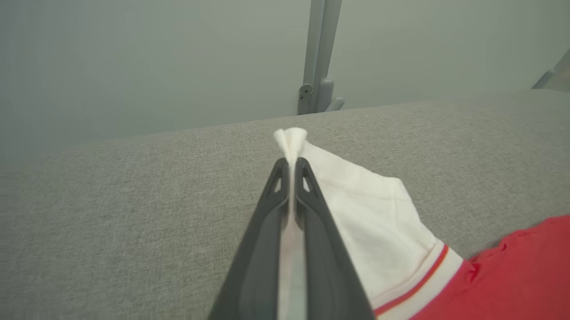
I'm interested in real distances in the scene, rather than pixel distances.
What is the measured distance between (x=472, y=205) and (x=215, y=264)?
19.9 centimetres

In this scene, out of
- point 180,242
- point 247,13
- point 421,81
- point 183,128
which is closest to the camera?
point 180,242

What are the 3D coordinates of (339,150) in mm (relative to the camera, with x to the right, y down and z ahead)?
(54, -2, 214)

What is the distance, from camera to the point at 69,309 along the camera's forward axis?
0.368 feet

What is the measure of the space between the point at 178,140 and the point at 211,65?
0.300m

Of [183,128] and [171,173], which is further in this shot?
[183,128]

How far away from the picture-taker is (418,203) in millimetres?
169

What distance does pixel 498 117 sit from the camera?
0.275 m

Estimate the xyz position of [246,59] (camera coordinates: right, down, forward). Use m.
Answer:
(-0.084, -0.205, 0.475)

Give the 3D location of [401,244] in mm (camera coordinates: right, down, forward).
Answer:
(74, 58, 136)

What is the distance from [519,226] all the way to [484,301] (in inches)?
3.17

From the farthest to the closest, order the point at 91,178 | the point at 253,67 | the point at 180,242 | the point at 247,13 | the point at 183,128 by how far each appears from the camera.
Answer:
1. the point at 183,128
2. the point at 253,67
3. the point at 247,13
4. the point at 91,178
5. the point at 180,242

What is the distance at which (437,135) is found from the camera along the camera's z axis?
23.8 cm

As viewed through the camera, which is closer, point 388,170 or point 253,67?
point 388,170

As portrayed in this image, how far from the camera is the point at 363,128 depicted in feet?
0.813

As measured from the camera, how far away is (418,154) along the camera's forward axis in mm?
212

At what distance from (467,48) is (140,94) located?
89.6 centimetres

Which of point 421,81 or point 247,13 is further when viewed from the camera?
point 421,81

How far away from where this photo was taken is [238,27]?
0.428 metres

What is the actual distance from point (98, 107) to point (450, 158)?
0.622 m

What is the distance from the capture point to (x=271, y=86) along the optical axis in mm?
537

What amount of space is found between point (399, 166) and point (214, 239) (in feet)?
0.550

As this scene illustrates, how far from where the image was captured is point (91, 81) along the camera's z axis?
417 millimetres
